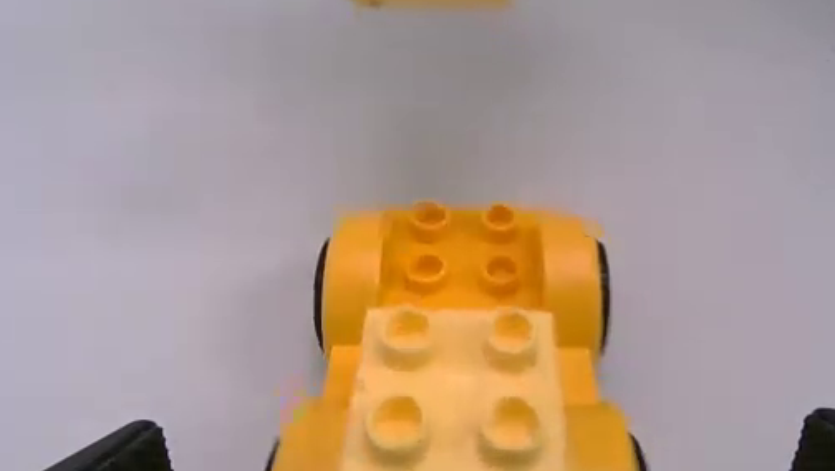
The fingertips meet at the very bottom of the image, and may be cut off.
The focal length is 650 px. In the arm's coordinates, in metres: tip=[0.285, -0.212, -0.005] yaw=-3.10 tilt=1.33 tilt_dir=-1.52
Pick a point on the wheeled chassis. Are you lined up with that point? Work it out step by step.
Wheeled chassis: pixel (577, 286)
Where the gripper would land if it went straight down: (483, 451)
Error right in the image ≈ 0.019 m
Error up in the image ≈ 0.039 m
Image right, in the arm's axes = (cos(yaw), sin(yaw)) = (cos(-3.10), sin(-3.10)) = (-0.999, -0.042)
Image up, in the arm's axes = (-sin(yaw), cos(yaw)) = (0.042, -0.999)
Move = error right × image right + error up × image up = 0.019 × (-0.999, -0.042) + 0.039 × (0.042, -0.999) = (-0.017, -0.040) m
Goal = tip + move = (0.285, -0.212) + (-0.017, -0.040) = (0.268, -0.252) m
Distance to move = √((-0.017)² + (-0.040)²) = 0.043 m
Lined up (within 0.02 m)? 0.043 ≥ 0.02, so no
